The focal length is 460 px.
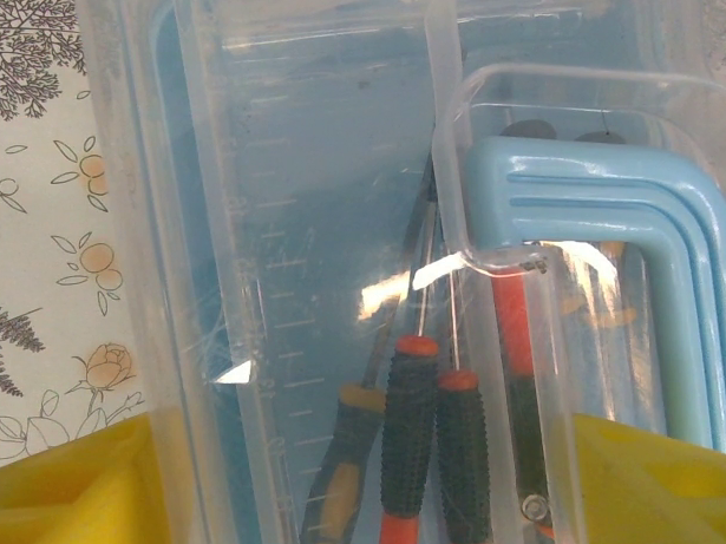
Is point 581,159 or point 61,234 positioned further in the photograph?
point 61,234

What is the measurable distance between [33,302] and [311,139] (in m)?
0.130

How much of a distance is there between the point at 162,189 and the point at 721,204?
0.618 ft

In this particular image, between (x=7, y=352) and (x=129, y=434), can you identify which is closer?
(x=129, y=434)

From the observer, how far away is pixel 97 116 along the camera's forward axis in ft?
0.607

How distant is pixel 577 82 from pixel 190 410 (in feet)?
0.799

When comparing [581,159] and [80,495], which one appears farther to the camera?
[581,159]

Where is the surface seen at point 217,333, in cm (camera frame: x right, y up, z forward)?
(-6.3, -2.6, 19.9)

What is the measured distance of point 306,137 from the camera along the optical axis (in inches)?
8.01

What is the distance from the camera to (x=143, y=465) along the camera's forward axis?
0.258ft

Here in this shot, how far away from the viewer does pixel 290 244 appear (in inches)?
7.99

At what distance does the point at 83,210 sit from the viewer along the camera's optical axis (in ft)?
0.605

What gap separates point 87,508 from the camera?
2.53 inches

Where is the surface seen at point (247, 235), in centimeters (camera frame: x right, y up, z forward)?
(-5.0, 1.6, 20.0)

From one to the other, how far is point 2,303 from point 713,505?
8.74 inches

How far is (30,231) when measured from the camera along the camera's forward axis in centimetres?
18.0

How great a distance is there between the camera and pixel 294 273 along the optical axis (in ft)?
0.667

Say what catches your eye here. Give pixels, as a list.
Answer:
- clear lid [292, 223]
